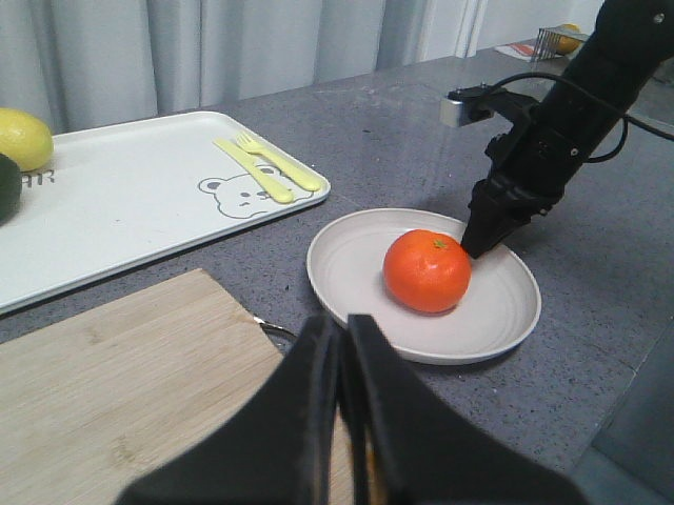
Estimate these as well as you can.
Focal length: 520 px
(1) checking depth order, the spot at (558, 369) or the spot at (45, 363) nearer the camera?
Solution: The spot at (45, 363)
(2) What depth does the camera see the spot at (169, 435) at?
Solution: Roughly 30.2 centimetres
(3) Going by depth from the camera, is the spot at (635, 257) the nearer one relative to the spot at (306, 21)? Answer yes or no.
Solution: Yes
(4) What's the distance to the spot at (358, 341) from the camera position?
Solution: Roughly 10.7 centimetres
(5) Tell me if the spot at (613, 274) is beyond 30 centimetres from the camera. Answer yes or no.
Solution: Yes
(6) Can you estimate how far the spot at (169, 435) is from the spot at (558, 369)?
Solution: Roughly 28.7 centimetres
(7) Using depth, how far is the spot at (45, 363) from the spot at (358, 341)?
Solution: Roughly 30.2 centimetres
